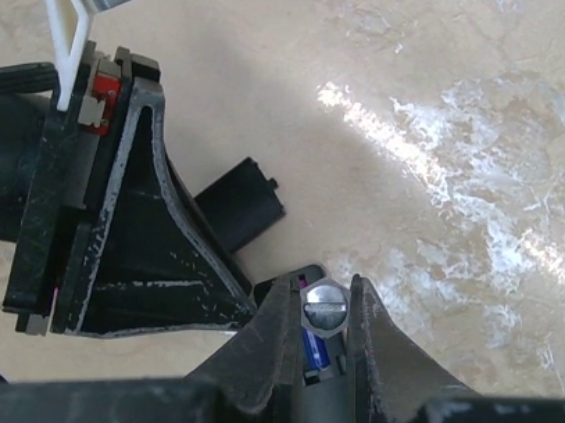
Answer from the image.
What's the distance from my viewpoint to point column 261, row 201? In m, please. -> 0.290
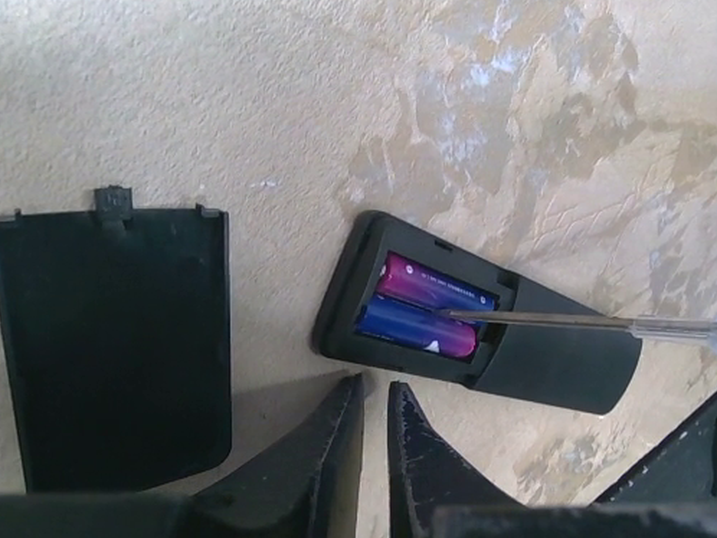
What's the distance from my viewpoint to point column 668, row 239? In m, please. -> 0.238
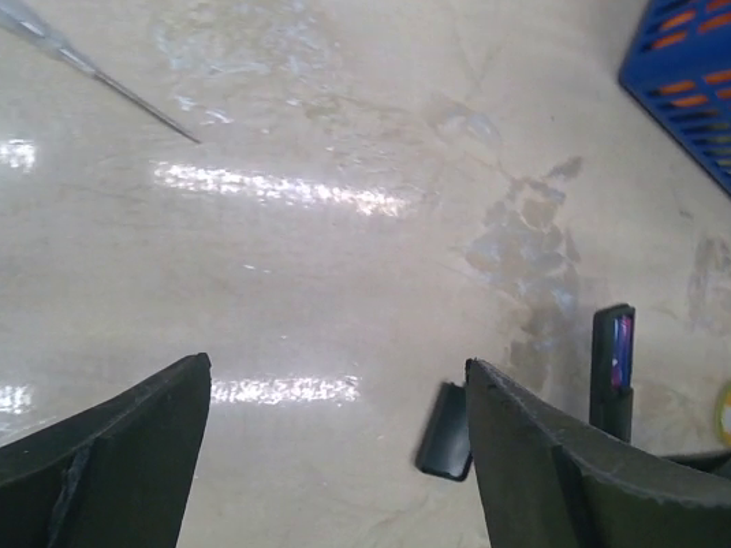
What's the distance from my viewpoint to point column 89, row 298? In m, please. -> 0.240
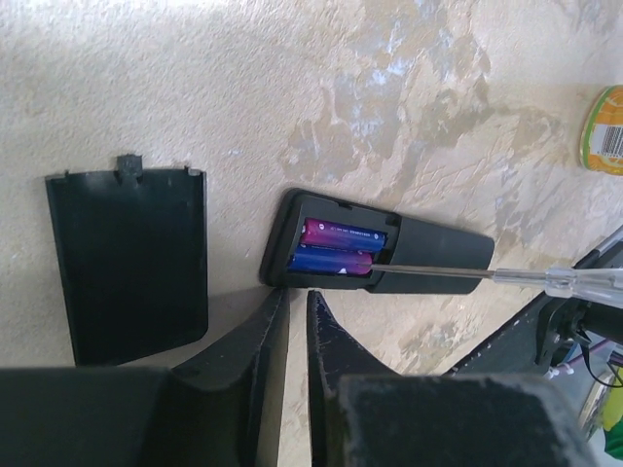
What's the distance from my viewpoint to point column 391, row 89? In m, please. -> 0.152
